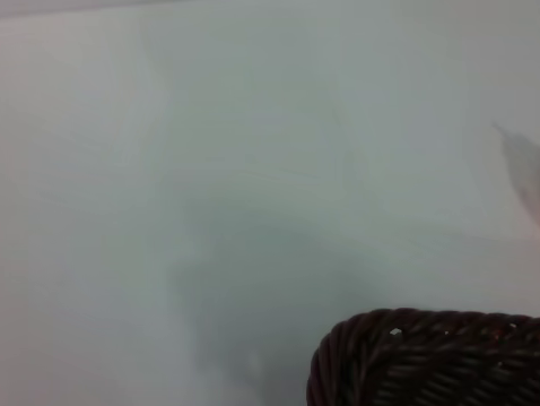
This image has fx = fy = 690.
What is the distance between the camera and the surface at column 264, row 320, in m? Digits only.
0.334
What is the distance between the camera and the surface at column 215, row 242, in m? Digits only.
0.352
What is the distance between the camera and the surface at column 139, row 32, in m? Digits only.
0.430
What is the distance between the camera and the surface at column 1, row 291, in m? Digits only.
0.297
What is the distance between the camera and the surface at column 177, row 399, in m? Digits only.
0.294
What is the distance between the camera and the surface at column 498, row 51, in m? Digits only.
0.554
